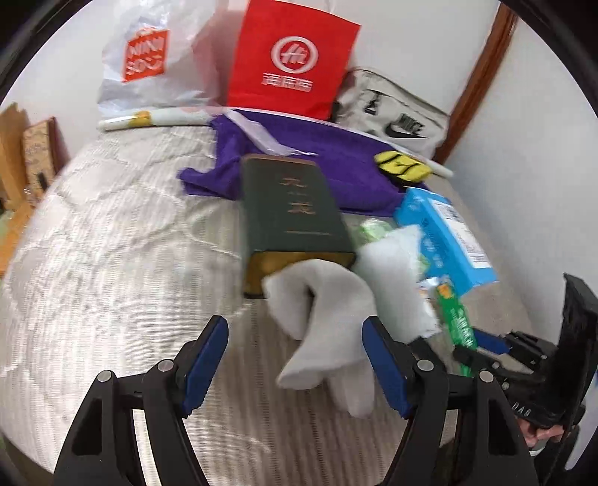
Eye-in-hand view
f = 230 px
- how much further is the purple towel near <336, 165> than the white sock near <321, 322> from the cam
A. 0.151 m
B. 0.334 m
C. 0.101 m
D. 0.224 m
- D
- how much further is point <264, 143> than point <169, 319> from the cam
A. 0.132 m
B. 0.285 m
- A
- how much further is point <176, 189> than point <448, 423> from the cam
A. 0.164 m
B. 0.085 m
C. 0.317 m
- B
